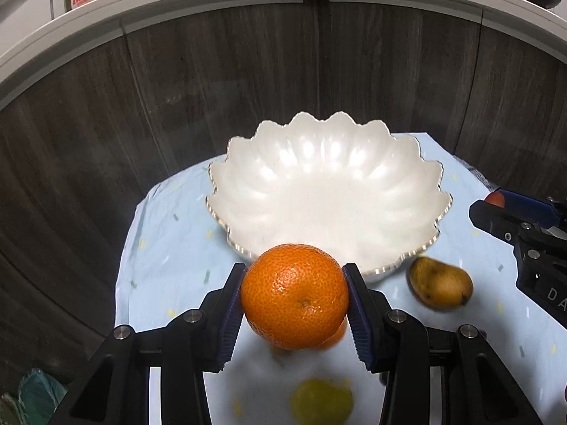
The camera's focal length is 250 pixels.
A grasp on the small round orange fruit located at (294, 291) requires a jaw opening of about 42 mm.
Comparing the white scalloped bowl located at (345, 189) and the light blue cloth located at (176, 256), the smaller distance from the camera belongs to the light blue cloth.
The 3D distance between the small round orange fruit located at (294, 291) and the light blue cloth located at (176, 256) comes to 234 mm.
